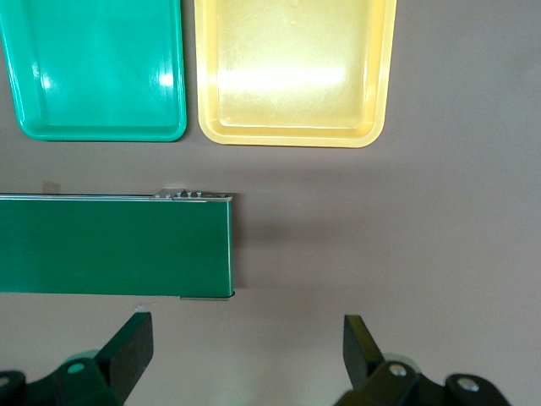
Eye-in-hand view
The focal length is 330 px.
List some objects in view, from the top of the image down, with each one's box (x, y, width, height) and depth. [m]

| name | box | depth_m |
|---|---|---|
| yellow plastic tray | [195, 0, 201, 147] | 0.474 |
| green plastic tray | [0, 0, 186, 141] | 0.479 |
| green plastic tray | [0, 190, 233, 109] | 0.475 |

